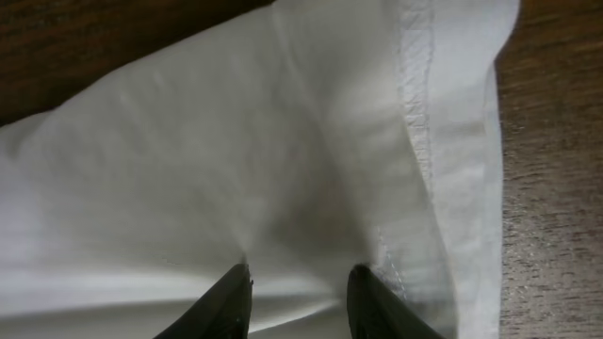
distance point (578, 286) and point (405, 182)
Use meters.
Looks like 0.063 meters.
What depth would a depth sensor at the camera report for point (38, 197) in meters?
Depth: 0.099 meters.
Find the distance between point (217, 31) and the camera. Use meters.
Its depth is about 0.075 meters.
